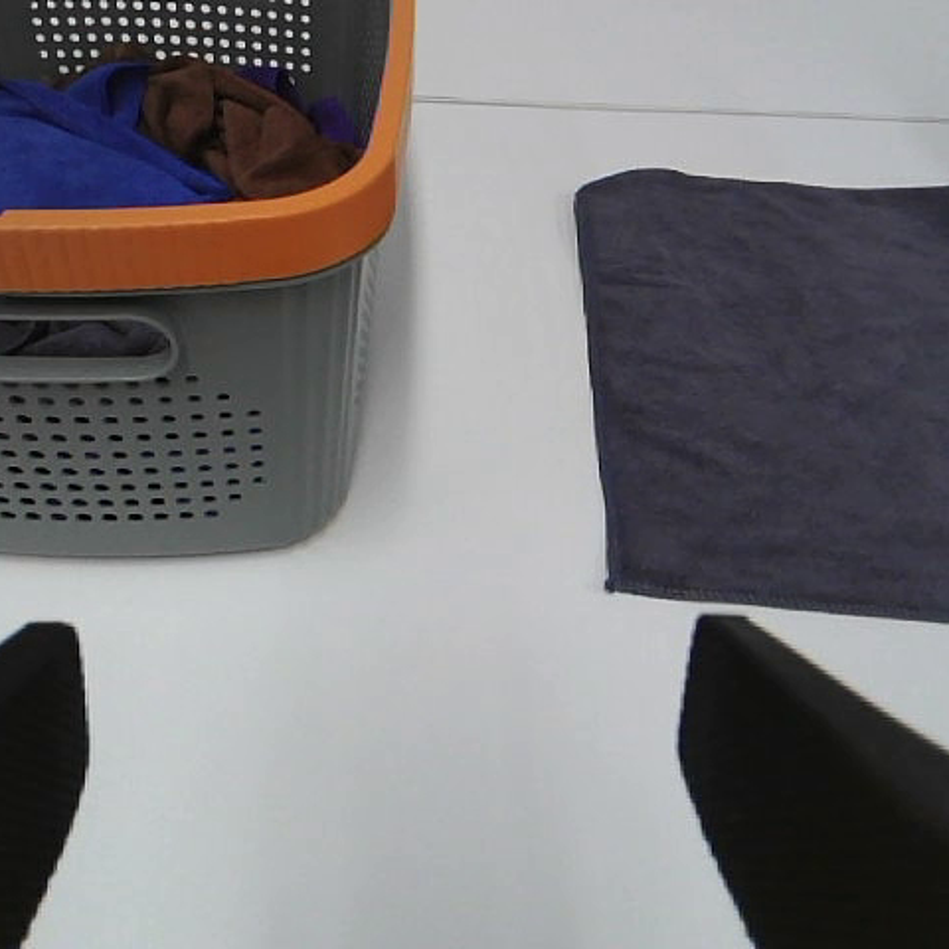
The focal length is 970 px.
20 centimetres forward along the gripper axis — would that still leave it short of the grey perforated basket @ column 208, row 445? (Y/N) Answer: Y
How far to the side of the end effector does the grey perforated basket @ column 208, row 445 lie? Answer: 6.2 centimetres to the left
